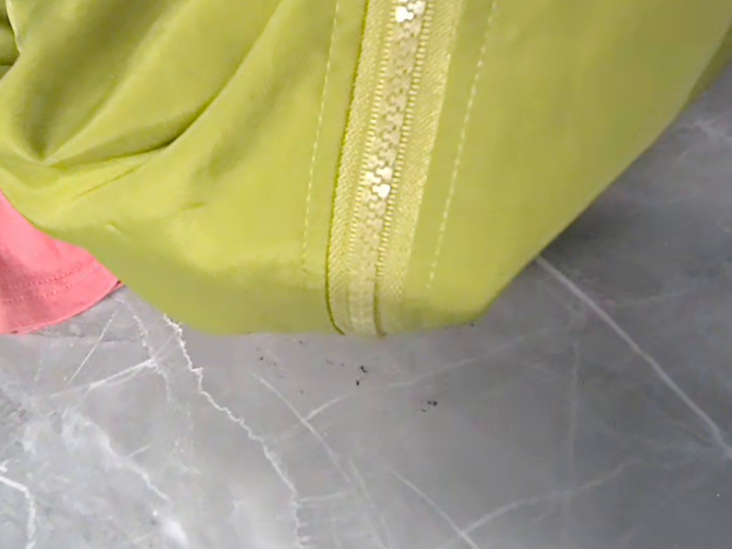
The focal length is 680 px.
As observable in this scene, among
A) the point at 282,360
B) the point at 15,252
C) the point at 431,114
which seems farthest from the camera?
the point at 15,252

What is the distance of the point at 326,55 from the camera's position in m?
0.137

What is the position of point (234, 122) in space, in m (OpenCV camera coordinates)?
(-0.028, -0.030, 0.140)

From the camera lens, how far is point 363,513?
21.8 cm

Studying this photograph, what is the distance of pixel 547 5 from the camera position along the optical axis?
130 mm

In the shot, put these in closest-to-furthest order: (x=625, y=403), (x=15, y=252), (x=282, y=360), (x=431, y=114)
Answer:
(x=431, y=114) → (x=625, y=403) → (x=282, y=360) → (x=15, y=252)

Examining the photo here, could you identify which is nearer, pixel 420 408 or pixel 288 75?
pixel 288 75

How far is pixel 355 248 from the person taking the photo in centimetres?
14.6

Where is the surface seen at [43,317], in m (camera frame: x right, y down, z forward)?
(-0.133, 0.017, 0.263)

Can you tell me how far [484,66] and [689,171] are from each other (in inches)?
5.02

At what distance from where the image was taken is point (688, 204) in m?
0.229

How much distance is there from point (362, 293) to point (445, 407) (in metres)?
0.085

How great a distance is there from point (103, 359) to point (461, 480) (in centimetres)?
14.1

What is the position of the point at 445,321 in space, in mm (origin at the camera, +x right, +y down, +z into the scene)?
(16, 9, 154)

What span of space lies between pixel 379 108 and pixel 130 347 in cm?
16.4

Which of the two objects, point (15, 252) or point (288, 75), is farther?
point (15, 252)

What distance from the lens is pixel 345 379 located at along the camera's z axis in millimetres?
234

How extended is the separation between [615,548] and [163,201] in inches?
5.90

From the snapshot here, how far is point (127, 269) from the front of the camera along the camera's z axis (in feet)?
0.563

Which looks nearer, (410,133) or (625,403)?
(410,133)

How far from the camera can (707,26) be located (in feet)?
0.446

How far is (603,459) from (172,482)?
0.453 ft

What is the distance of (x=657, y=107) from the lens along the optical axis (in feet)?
0.462
